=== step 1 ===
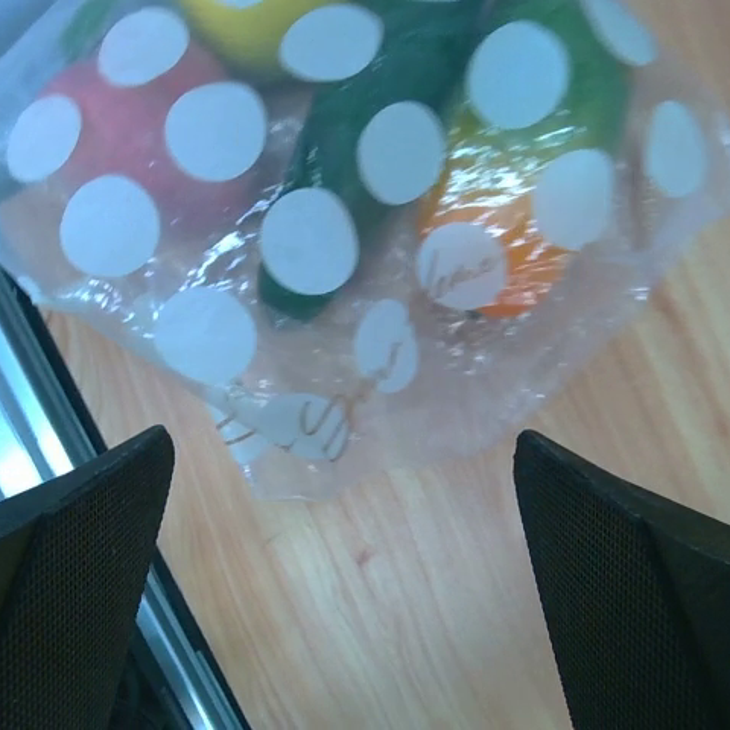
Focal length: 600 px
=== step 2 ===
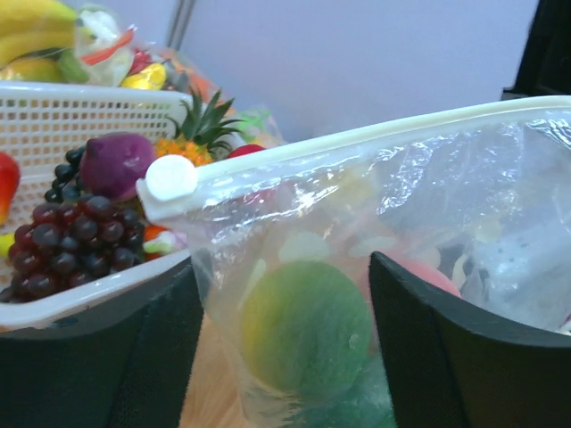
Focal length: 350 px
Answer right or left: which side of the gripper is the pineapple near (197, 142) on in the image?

left

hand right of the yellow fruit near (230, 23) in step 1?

yes

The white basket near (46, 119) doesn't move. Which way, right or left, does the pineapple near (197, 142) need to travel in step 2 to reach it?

left

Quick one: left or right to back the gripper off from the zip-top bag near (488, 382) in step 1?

left

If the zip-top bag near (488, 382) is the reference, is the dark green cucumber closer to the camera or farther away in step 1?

closer

